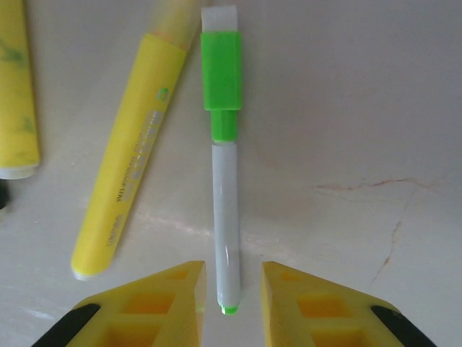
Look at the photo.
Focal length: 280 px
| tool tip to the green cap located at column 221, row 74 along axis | 0.026 m. |
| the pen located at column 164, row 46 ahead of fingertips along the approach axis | 0.027 m. |
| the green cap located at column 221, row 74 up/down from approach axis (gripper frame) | 0.060 m up. |
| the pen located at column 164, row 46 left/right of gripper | Left. |
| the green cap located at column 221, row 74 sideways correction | 0.004 m left. |
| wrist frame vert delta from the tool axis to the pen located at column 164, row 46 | 0.068 m up. |
